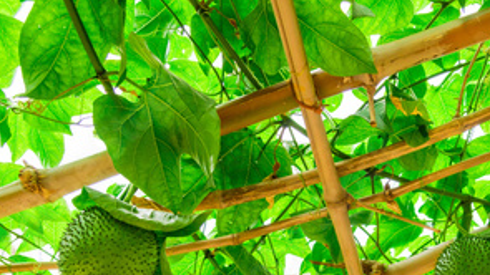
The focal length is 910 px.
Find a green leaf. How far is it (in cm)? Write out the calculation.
Position in the image: (158, 131)
Edges: (135, 35), (175, 209)
Apparent size = sqrt((175 - 135)**2 + (209 - 35)**2) = 179 px
Physical size ~ 18.1 cm
Distance = focal length * physical size / apparent size = 910 * 18.1 / 179 = 92.0 cm
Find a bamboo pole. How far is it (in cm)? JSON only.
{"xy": [455, 121], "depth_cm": 113.3}
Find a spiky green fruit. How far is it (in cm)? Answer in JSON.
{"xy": [105, 259], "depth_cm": 96.8}
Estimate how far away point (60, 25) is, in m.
0.971
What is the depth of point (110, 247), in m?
0.970
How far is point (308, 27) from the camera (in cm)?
95.7
